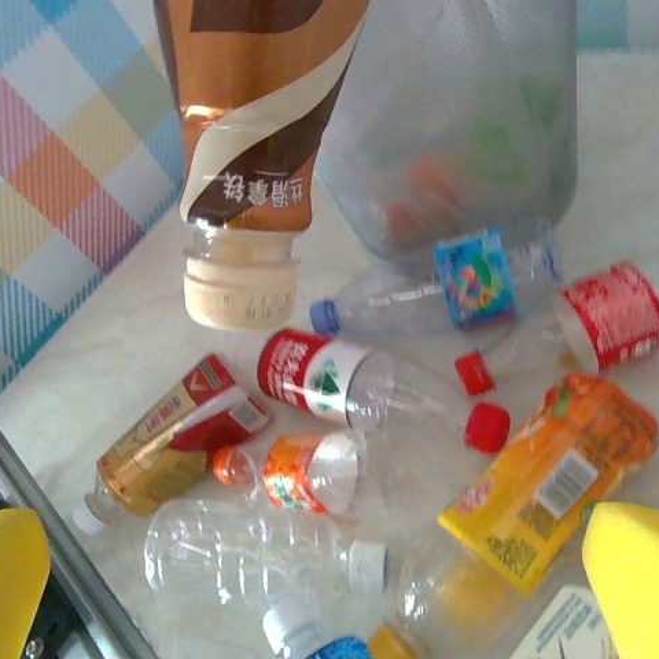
<question>To push the orange bottle at (552, 474) toward the gripper, which side of it should your hand go on, right or left, as seen from the camera?</question>
<answer>right</answer>
<question>Which way would you flick the blue-label bottle at (466, 282), left or right from the camera's view, to shrink its gap to the small orange-label bottle at (291, 474)?</question>
<answer>left</answer>
<question>The blue-label bottle at (466, 282) is not as close as the small orange-label bottle at (291, 474) to which side edge of the photo, left or right?</question>
<answer>left</answer>
<question>If the red-and-white-label bottle at (326, 375) were stacked directly on top of the orange bottle at (552, 474), which way would the red-and-white-label bottle at (326, 375) have to shift sideways in the image: left or right?</question>
<answer>right</answer>
<question>With y measured downward from the top of the image, whose center has the higher y number, the small orange-label bottle at (291, 474) or the blue-label bottle at (466, 282)?</question>
<answer>the small orange-label bottle</answer>
